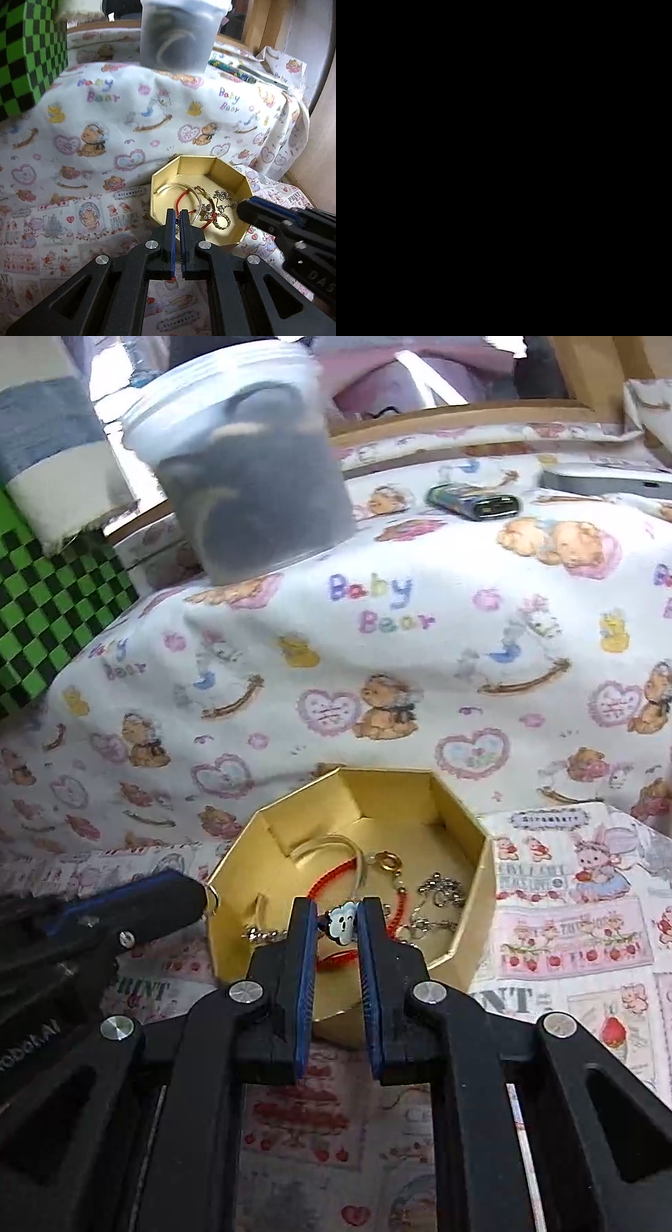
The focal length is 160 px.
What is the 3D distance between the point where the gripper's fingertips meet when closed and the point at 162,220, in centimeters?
6.0

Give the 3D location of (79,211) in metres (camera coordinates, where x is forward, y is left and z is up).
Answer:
(0.176, 0.115, -0.054)

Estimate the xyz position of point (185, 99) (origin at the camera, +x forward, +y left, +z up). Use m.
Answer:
(0.142, -0.017, 0.067)

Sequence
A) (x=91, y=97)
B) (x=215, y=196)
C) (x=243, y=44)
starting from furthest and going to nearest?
(x=243, y=44) → (x=215, y=196) → (x=91, y=97)

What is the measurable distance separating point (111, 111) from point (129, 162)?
0.220ft

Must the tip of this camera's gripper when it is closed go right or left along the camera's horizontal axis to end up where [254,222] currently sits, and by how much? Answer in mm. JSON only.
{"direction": "right", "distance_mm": 66}

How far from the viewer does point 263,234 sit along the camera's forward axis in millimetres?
173

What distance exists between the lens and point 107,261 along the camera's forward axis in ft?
0.206

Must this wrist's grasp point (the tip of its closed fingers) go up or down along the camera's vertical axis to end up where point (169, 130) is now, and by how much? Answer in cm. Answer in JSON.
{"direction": "up", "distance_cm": 8.0}

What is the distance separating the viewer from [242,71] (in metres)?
0.183

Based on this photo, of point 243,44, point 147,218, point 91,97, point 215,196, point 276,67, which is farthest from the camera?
point 243,44

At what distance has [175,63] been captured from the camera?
0.431 ft

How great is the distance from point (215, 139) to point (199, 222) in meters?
0.111

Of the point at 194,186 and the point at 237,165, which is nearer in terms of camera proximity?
the point at 194,186

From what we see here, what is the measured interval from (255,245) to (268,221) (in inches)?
3.66

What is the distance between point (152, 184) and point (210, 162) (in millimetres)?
92

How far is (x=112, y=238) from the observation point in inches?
6.33

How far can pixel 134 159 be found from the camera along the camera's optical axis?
178 mm

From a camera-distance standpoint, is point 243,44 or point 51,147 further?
point 243,44

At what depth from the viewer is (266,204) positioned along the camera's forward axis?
0.386 feet

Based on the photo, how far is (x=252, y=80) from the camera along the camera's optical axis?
0.559ft

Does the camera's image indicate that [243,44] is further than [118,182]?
Yes

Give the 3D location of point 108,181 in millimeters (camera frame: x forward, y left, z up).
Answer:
(190, 75, -16)

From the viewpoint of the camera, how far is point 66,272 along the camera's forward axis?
0.394ft

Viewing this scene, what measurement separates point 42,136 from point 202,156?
190mm

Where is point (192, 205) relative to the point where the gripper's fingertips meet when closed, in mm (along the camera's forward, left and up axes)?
(71, -26, -10)

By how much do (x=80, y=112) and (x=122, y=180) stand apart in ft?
0.353
